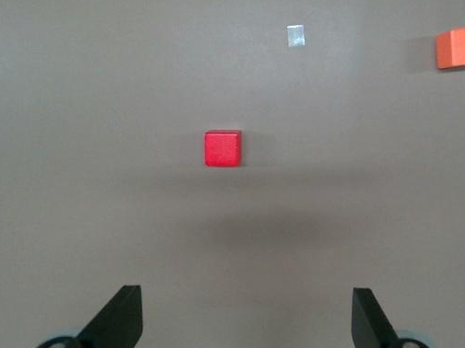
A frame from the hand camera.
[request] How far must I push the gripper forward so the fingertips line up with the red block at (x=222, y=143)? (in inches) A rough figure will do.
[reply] 14 in
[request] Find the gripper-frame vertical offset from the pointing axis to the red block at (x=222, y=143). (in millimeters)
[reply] 56 mm up
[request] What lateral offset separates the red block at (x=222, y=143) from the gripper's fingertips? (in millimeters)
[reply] 60 mm to the left
